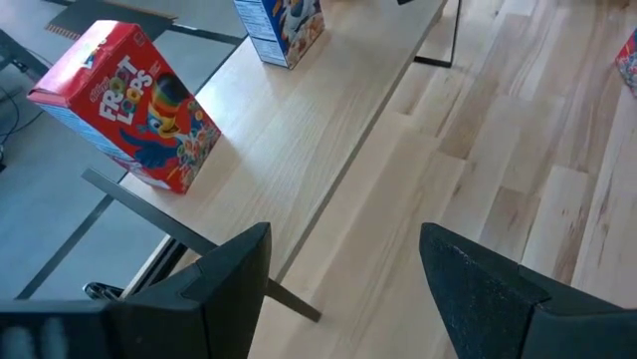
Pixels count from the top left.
Side to side, the width of the red box is about 8 centimeters.
The picture puts the red box at a depth of 22 centimeters.
